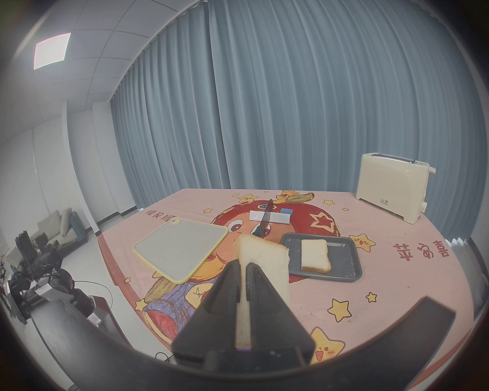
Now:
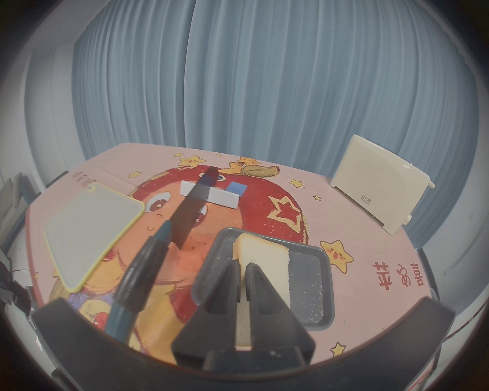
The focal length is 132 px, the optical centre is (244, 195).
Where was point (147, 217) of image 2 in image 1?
[231, 234]
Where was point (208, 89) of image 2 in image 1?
[243, 138]
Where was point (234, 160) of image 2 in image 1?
[278, 194]
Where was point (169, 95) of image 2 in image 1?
[211, 147]
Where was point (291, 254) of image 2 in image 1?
[329, 243]
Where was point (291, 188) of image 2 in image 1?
[325, 206]
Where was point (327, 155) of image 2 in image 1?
[355, 172]
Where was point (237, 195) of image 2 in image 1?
[288, 215]
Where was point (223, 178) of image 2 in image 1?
[275, 207]
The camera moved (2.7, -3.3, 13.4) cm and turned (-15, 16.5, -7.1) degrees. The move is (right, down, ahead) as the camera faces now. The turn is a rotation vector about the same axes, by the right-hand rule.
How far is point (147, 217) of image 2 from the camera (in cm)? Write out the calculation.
Match in image 1: (231, 234)
Lens distortion: too large to triangulate
Depth by eye ≈ 19.2 cm
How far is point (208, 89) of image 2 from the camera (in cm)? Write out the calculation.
Match in image 1: (243, 138)
Lens distortion: too large to triangulate
Depth by eye ≈ 72.0 cm
